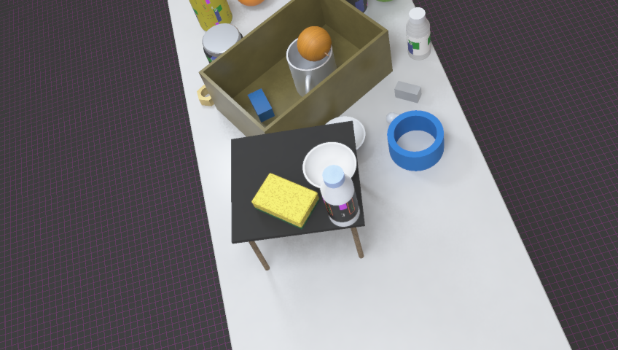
distance camera the bottle at (418, 34) Answer: 4.3 feet.
In this picture, how far from the camera is the spot at pixel (454, 71)? Answer: 8.1 feet.
Checking: how far is the block at (407, 92) from the bowl at (326, 158)? Answer: 0.9 feet.
Which of the block at (407, 92) or the bowl at (326, 158) is the shorter distance from the camera? Answer: The bowl.
